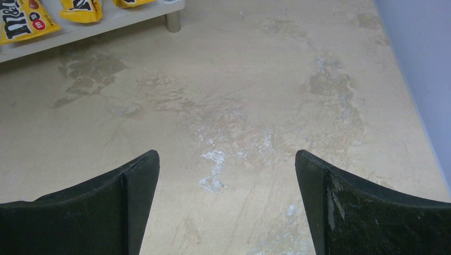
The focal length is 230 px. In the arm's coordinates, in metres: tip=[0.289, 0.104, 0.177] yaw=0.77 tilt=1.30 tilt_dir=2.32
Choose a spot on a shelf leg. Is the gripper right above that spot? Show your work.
Shelf leg: at (173, 17)
Spot straight below the gripper: (217, 193)
Gap right in the image ≈ -0.080 m
Gap up in the image ≈ 0.271 m
Image right, in the arm's axes = (cos(yaw), sin(yaw)) = (cos(0.77), sin(0.77)) = (0.718, 0.696)
Image up, in the arm's axes = (-sin(yaw), cos(yaw)) = (-0.696, 0.718)
Move = gap right × image right + gap up × image up = -0.080 × (0.718, 0.696) + 0.271 × (-0.696, 0.718) = (-0.246, 0.139) m
Goal = tip + move = (0.289, 0.104) + (-0.246, 0.139) = (0.043, 0.243) m
Distance to move = √((-0.246)² + 0.139²) = 0.283 m
Lined up (within 0.02 m)? 0.283 ≥ 0.02, so no
